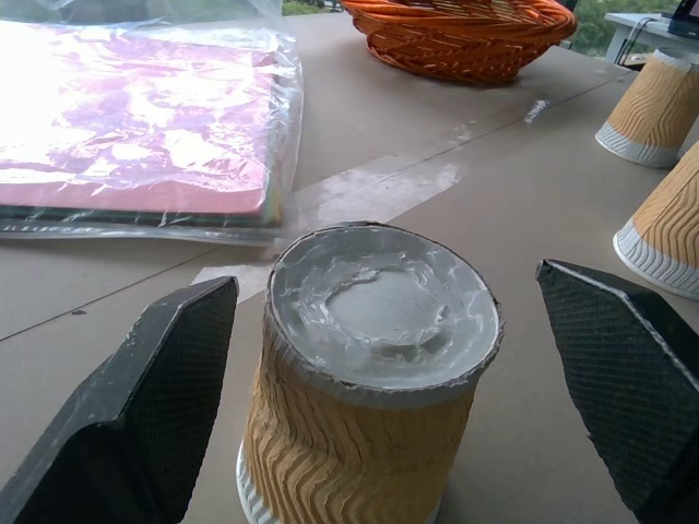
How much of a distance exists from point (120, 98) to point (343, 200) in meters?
0.166

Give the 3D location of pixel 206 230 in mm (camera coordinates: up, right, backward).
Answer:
(16, -70, -210)

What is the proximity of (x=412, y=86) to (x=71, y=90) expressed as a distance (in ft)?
0.993

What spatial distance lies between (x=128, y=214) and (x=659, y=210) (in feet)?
0.951

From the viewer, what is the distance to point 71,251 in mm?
198

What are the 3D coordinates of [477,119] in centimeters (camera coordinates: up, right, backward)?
(13.5, 11.9, -40.0)

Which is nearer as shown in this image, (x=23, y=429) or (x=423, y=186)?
(x=23, y=429)

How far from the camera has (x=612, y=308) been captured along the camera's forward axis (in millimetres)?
74

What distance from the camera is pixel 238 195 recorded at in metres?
0.213

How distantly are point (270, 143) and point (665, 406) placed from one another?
23.9cm

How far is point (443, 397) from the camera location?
0.077m

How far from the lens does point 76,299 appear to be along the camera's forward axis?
0.567ft

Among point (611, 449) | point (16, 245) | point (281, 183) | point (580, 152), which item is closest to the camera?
point (611, 449)

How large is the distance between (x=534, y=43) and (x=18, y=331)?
1.545ft

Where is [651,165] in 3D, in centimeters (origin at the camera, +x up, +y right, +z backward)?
(8.7, 26.5, -37.4)

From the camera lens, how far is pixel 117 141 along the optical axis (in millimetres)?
238

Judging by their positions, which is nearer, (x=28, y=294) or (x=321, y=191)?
(x=28, y=294)

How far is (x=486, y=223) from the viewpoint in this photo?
271mm

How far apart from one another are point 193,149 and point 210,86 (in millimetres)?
107

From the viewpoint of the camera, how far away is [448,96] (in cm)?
43.6

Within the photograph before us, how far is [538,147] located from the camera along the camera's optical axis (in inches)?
14.66

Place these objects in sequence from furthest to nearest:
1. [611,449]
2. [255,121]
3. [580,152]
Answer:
[580,152], [255,121], [611,449]

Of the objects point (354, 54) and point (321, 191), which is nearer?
point (321, 191)
